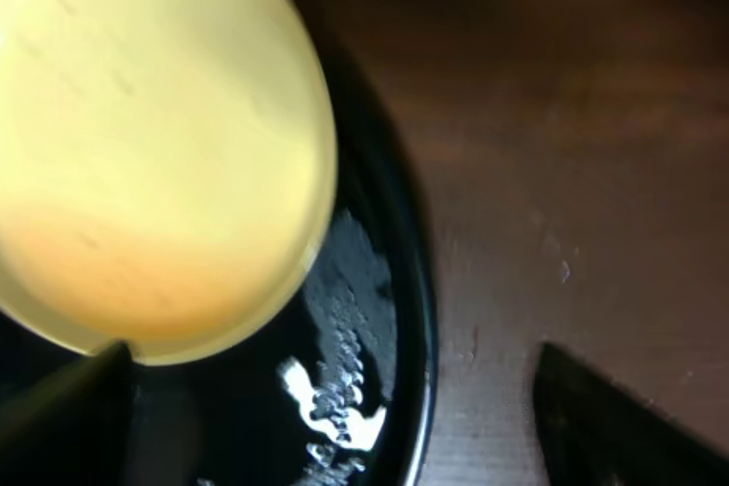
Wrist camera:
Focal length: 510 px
Question: which way does the round tray at x=299, y=409 need to move to get to the yellow plate at x=114, y=114? left or right?
Answer: Left

Question: Along the gripper's pointing axis, does a displacement of 2 inches leave the fingertips short of the plane level with the round tray at x=299, y=409?
Answer: Yes

Question: In this photo, would you say the round tray at x=299, y=409 is down or up from the yellow plate at x=114, y=114?
Answer: Down

